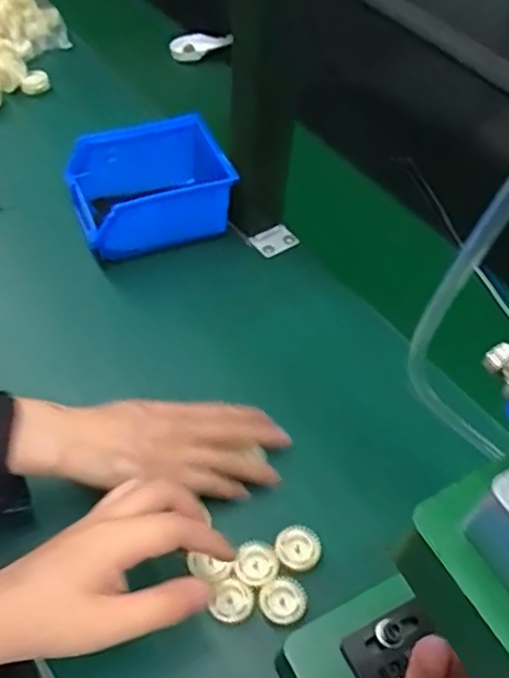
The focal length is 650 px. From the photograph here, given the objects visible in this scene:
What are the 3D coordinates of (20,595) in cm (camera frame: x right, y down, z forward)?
(-12.2, 13.4, 32.5)

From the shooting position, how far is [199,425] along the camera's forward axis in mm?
469

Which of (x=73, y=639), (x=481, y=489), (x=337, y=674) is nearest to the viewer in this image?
(x=481, y=489)

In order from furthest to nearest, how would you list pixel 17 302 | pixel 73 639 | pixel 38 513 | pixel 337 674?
pixel 17 302
pixel 38 513
pixel 337 674
pixel 73 639

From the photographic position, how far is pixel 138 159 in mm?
646

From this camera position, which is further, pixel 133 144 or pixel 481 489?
pixel 133 144

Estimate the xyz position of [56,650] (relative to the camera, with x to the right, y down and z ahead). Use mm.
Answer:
(-107, 168, 333)

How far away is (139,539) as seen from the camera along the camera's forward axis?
0.348m

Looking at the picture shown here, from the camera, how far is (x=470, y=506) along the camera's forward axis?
0.648 ft

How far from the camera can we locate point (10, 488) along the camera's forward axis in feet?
1.362

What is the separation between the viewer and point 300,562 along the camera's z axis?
1.464 feet

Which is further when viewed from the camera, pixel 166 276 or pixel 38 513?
pixel 166 276

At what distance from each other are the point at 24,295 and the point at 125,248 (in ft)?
0.363

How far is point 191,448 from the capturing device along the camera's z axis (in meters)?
0.461

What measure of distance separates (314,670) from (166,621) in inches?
3.91

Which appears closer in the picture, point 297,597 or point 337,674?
point 337,674

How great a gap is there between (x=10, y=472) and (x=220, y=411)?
15.4 centimetres

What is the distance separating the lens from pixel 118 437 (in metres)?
0.442

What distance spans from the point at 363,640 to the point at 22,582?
0.658 ft

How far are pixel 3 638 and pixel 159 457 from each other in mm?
159

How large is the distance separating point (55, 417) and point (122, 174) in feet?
1.002

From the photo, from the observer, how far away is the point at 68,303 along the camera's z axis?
0.629 m

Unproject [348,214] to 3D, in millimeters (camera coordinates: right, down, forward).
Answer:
(91, -119, 644)
